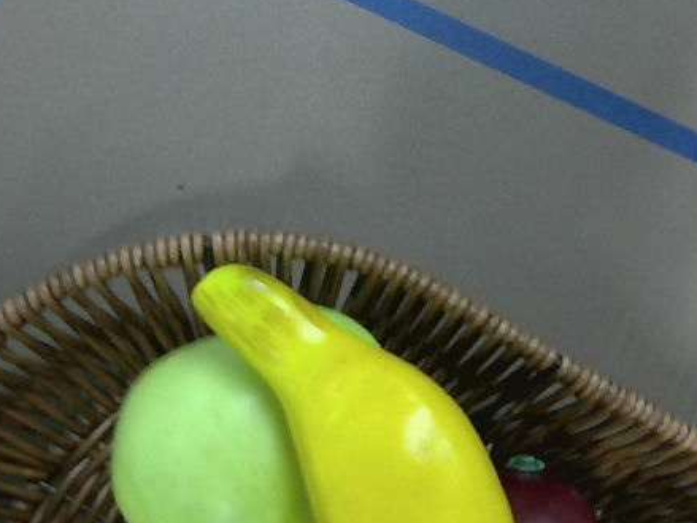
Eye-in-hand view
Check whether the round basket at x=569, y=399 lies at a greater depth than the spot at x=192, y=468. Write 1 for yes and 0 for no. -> 1
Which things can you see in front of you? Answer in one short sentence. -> I can see a woven basket holding a shiny yellow fruit or vegetable, something round and green and a dark red item, with a blue strip on the grey surface behind.
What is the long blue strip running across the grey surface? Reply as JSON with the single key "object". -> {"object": "tape"}
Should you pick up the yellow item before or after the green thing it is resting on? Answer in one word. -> Before
